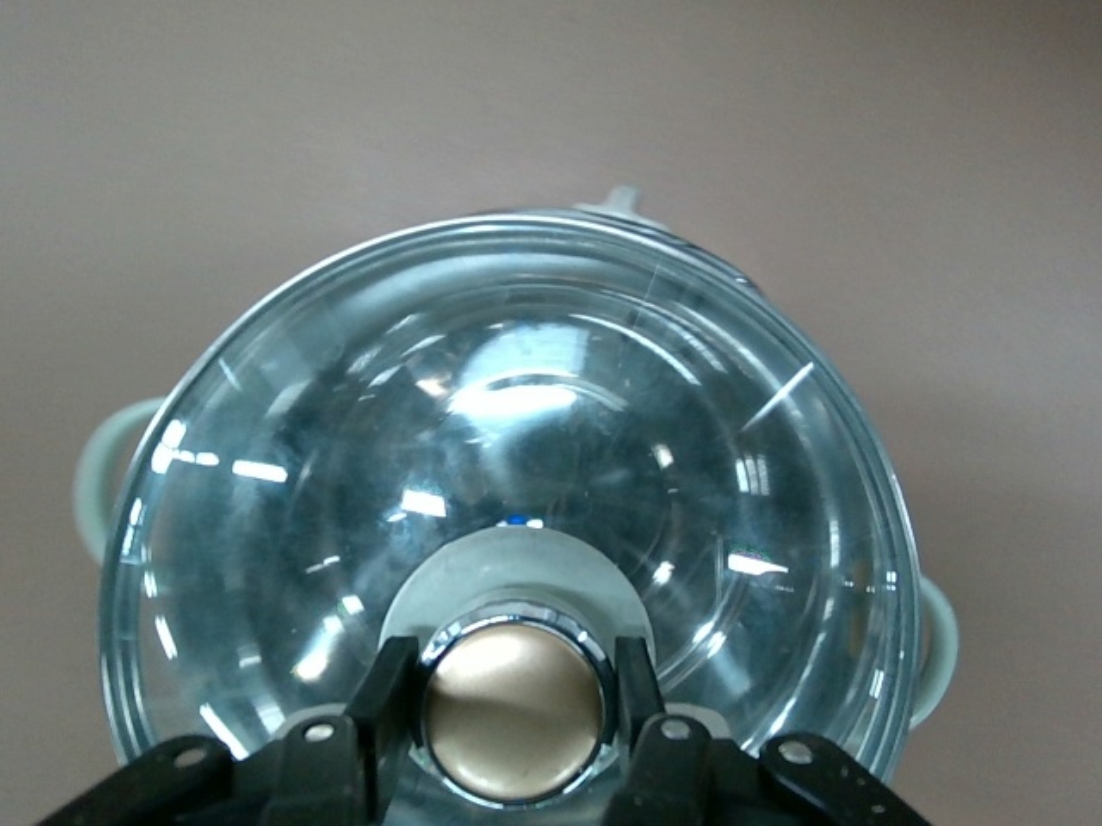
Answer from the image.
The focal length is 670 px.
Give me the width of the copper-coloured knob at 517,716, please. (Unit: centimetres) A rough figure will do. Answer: 4
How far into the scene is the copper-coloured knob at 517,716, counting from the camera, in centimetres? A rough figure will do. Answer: 14
